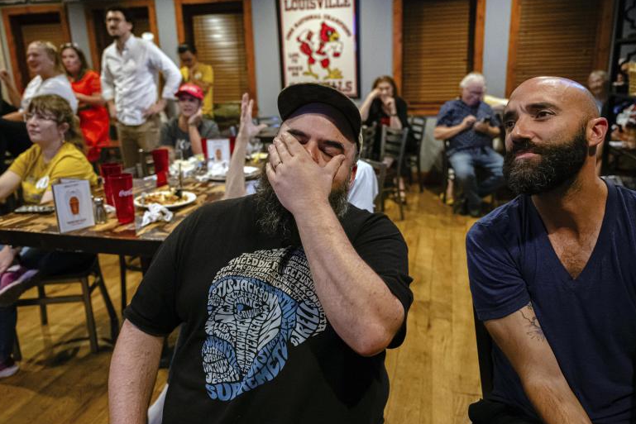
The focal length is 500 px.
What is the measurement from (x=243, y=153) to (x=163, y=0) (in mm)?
5053

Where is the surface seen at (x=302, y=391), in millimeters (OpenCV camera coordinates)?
(-32, 367, 1025)

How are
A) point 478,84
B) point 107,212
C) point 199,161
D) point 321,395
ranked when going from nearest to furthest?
point 321,395 < point 107,212 < point 199,161 < point 478,84

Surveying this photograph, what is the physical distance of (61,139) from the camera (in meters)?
2.46

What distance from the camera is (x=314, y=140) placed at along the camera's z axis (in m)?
1.18

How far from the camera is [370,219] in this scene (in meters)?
1.21

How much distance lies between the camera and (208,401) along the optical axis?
1.07 m

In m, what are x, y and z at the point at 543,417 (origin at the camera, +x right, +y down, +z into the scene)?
(0.49, 0.45, 1.09)

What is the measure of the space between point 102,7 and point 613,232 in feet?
22.3

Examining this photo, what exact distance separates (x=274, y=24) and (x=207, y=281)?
18.3 feet

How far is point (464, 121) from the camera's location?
4.93 m

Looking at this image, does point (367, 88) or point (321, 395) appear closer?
point (321, 395)

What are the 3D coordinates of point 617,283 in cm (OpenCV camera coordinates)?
(67, 16, 113)

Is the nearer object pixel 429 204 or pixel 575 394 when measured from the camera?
pixel 575 394

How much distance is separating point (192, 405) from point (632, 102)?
3755 millimetres

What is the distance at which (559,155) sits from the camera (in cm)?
119

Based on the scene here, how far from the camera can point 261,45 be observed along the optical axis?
6235 millimetres

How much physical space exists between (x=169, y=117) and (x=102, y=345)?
430 cm

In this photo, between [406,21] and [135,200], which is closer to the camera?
[135,200]

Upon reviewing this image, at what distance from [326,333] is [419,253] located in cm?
308

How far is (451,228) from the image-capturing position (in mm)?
4651

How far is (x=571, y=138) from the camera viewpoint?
1198mm

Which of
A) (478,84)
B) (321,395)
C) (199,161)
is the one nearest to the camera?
(321,395)
